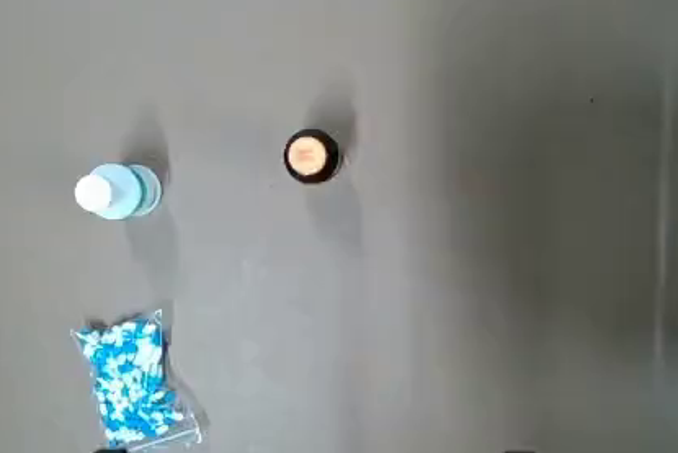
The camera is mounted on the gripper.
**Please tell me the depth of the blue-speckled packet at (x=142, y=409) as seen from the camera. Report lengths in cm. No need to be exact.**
61

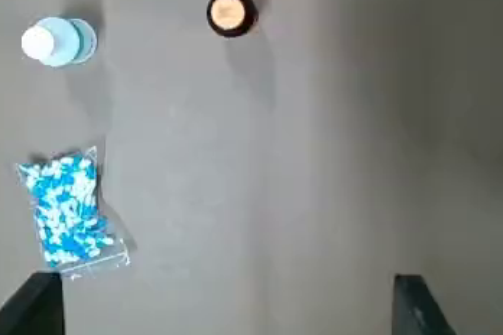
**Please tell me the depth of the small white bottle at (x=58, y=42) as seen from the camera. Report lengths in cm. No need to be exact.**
51

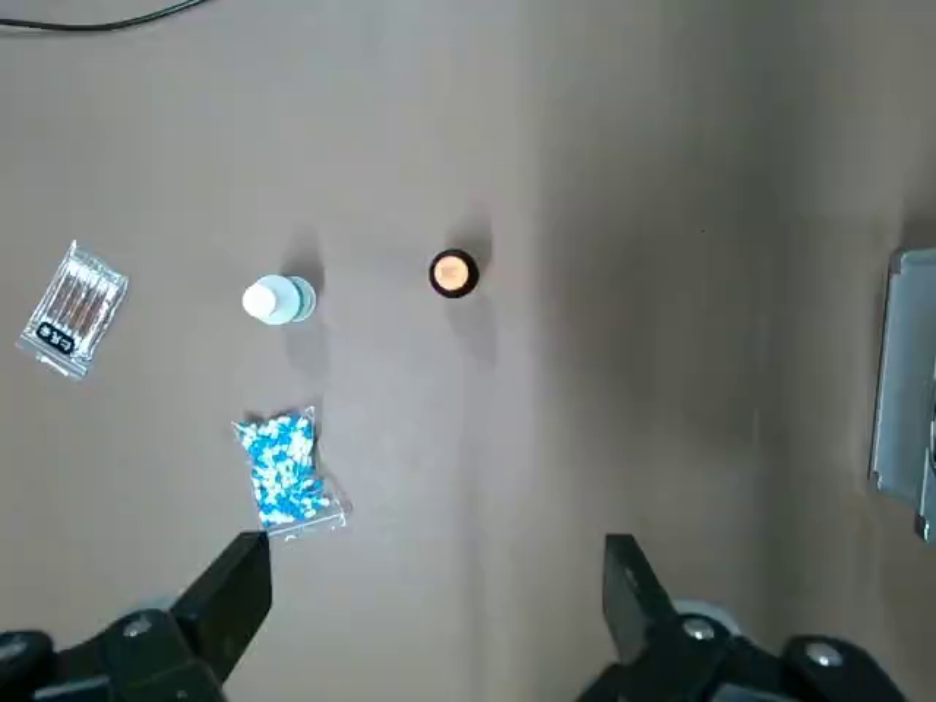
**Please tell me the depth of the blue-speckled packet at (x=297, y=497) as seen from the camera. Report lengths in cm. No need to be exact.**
61

